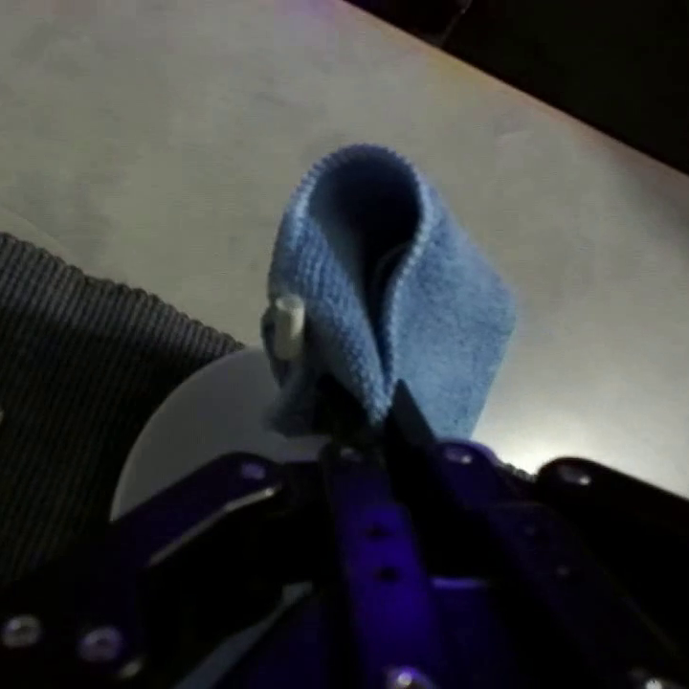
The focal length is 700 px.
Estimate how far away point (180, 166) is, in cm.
26.2
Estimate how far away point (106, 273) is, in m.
0.24
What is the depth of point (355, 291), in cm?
14.5
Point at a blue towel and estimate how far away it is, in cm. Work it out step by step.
Location: (398, 285)
Edges: (386, 413), (391, 151)
Span in the image = sqrt((391 - 386)^2 + (413 - 151)^2) = 262 px
Real span: about 5.4 cm
Depth = focal length * real span / span in the image = 700 * 5.4 / 262 = 14.4 cm
